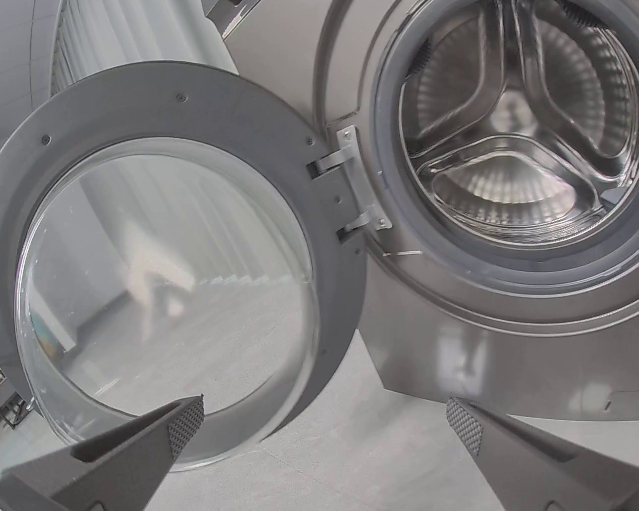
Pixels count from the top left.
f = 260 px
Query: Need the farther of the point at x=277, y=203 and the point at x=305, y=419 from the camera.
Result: point at x=305, y=419
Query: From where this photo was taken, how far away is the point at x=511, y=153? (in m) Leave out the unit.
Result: 0.411
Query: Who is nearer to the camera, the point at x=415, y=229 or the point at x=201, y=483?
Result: point at x=415, y=229
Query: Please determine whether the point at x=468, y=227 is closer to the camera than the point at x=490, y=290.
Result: no
